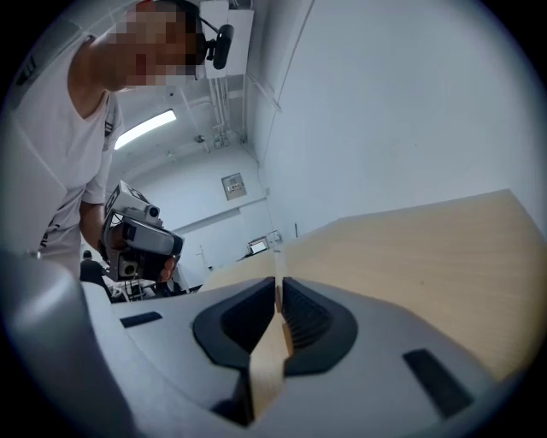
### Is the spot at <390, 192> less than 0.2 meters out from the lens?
no

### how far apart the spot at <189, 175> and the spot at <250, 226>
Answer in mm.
About 1820 millimeters, straight-line.

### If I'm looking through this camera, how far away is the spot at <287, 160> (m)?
I'd say 1.477 meters.

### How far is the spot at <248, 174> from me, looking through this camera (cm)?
278.5 centimeters.

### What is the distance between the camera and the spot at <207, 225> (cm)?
It's about 259.4 centimeters away.

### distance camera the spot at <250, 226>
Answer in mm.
Roughly 2770 millimeters from the viewpoint.

